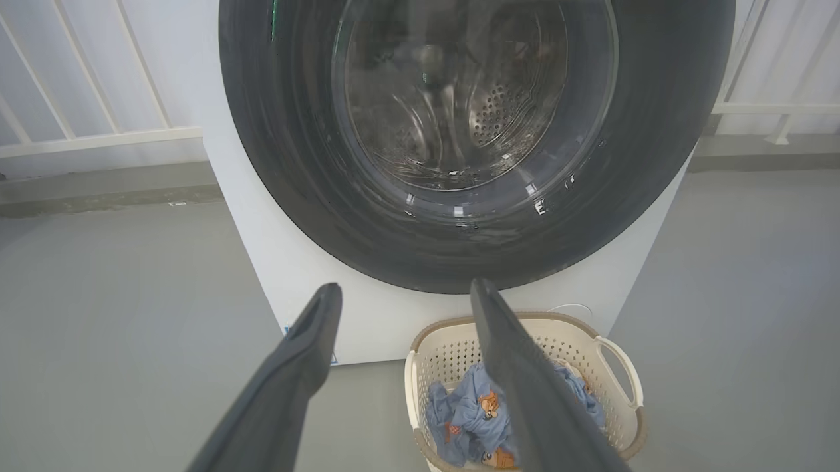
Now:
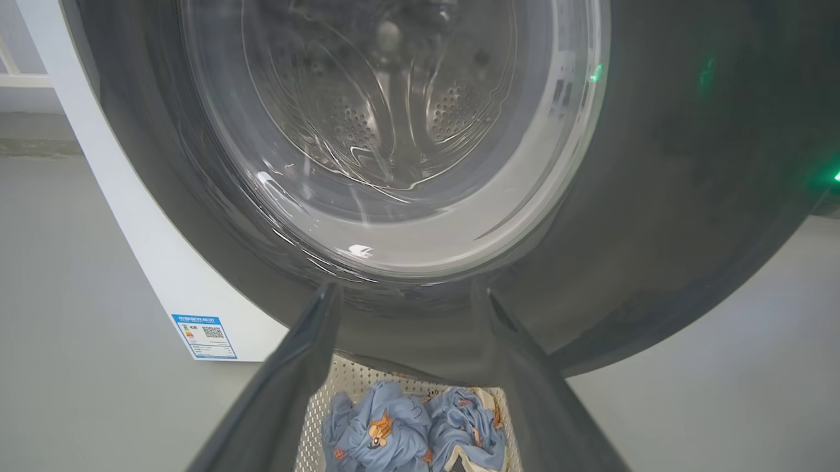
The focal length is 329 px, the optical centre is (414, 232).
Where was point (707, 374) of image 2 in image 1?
[764, 328]
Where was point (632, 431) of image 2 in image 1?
[705, 386]
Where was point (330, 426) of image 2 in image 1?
[434, 411]
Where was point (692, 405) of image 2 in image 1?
[755, 357]
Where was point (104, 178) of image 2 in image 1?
[234, 213]
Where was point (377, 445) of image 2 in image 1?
[490, 416]
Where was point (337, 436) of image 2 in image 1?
[443, 418]
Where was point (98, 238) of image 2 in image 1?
[175, 275]
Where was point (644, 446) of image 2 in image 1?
[719, 398]
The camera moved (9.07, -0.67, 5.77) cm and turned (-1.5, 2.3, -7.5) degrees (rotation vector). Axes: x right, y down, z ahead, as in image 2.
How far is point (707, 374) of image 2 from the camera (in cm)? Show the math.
Match in image 1: (764, 328)
Lens distortion: too large to triangulate
Estimated depth ≈ 60.6 cm
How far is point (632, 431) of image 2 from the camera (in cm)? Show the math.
Match in image 1: (705, 386)
Lens distortion: too large to triangulate
Estimated depth ≈ 50.7 cm
